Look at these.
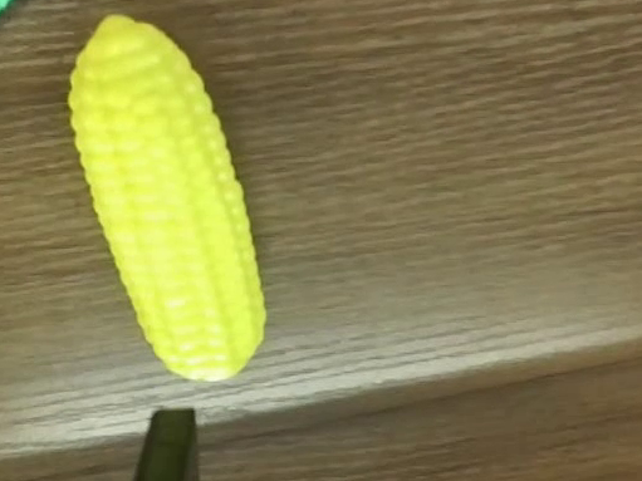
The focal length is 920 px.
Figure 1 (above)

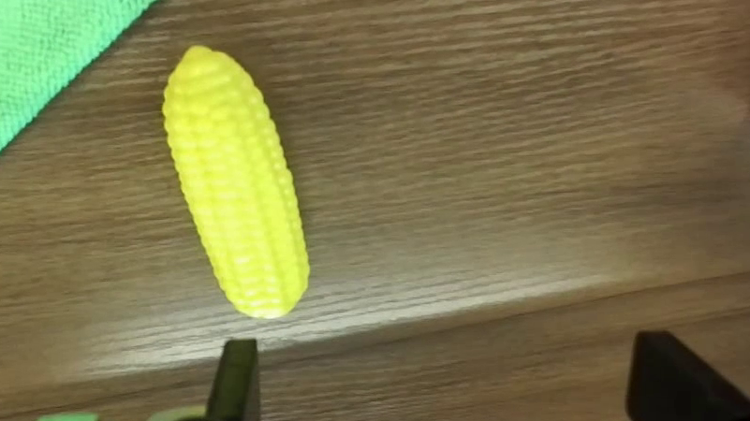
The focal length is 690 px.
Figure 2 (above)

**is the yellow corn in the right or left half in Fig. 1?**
Left

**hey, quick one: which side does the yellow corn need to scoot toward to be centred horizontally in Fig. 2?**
Right

